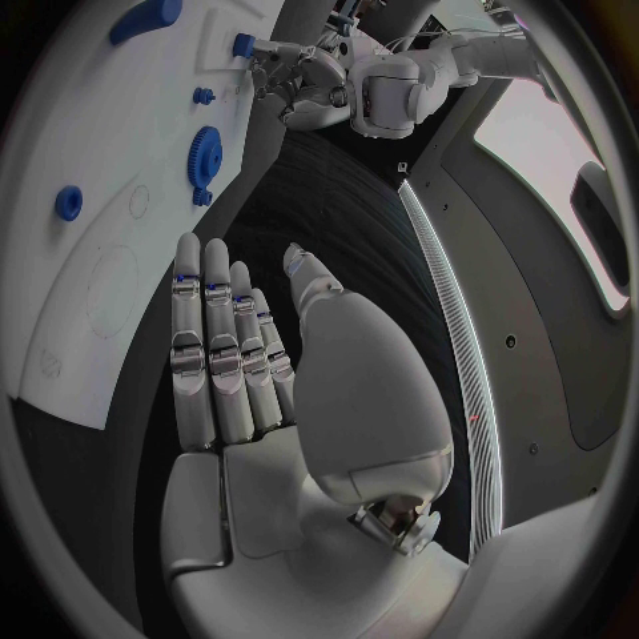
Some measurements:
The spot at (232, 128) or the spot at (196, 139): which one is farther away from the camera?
spot at (232, 128)

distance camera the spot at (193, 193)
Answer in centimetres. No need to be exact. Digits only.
17

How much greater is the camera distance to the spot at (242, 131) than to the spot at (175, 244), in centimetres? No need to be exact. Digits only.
5

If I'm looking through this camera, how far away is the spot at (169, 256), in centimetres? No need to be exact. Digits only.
17

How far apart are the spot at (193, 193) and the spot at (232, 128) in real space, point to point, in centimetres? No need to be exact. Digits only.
10

